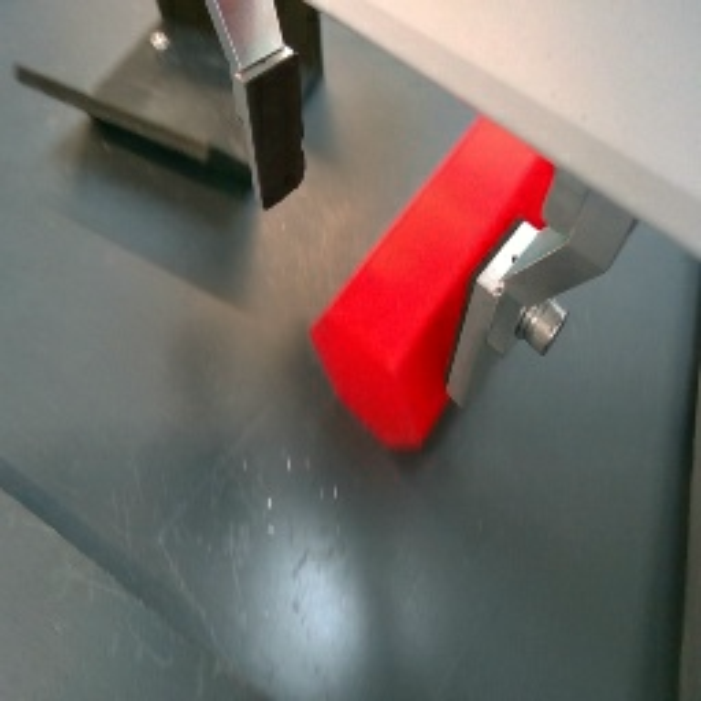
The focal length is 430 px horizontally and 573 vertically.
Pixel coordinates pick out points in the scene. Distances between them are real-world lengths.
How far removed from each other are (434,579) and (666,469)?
0.091 m

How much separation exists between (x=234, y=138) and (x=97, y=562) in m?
0.165

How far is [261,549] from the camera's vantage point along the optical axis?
0.151 m

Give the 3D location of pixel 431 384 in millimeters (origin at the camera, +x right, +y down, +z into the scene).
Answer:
(28, 8, 137)

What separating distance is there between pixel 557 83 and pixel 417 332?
7.3 cm

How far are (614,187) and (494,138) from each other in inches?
4.37

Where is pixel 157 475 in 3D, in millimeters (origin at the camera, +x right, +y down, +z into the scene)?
(-71, 36, 163)

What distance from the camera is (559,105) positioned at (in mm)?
62

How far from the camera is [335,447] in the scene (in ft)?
0.539

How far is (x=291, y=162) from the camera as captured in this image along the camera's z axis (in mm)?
164

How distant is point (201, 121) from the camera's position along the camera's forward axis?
0.235 m

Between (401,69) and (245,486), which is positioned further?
(401,69)

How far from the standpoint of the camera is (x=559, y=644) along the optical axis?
0.440 feet

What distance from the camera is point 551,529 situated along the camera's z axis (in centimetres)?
14.8

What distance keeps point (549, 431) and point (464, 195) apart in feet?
0.244

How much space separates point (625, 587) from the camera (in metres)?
0.140

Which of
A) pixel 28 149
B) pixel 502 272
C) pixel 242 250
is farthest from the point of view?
pixel 28 149

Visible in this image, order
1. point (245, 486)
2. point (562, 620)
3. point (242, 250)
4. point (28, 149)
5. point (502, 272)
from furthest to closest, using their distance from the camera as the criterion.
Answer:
point (28, 149) → point (242, 250) → point (245, 486) → point (562, 620) → point (502, 272)

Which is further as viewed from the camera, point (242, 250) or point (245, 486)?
point (242, 250)

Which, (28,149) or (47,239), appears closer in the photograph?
(47,239)

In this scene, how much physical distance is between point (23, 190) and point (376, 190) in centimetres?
19.2

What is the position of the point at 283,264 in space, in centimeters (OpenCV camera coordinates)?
(-2.8, -3.0, 20.1)

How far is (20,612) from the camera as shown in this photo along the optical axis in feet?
0.403
